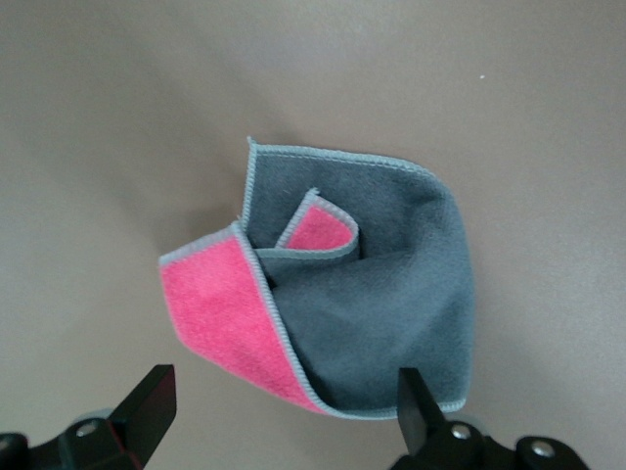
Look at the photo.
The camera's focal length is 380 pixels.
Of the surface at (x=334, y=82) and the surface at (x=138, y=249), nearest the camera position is the surface at (x=334, y=82).
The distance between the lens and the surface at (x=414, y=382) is 13.2 centimetres.
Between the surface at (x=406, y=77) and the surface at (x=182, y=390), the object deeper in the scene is the surface at (x=182, y=390).
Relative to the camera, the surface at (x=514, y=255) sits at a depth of 21.4 centimetres.
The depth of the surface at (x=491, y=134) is 20.1 centimetres.
